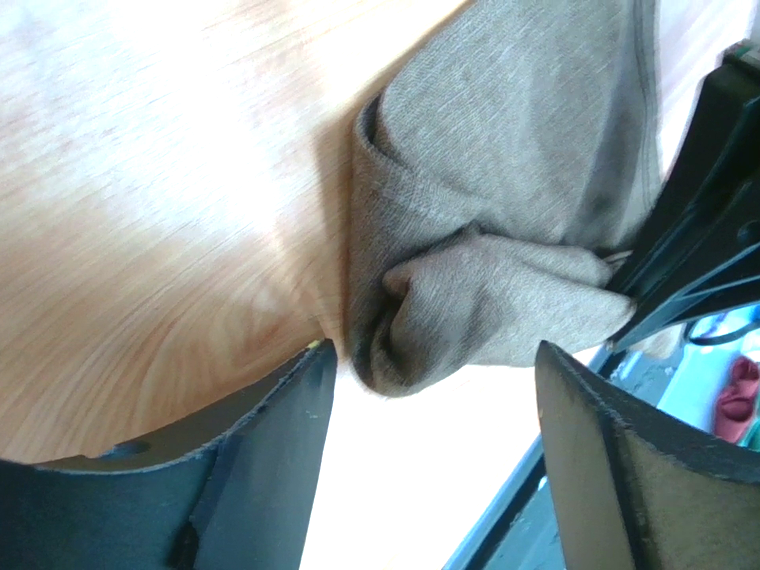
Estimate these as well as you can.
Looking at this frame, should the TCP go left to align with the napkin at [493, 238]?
No.
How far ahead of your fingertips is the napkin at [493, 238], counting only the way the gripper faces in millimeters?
Approximately 51 mm.
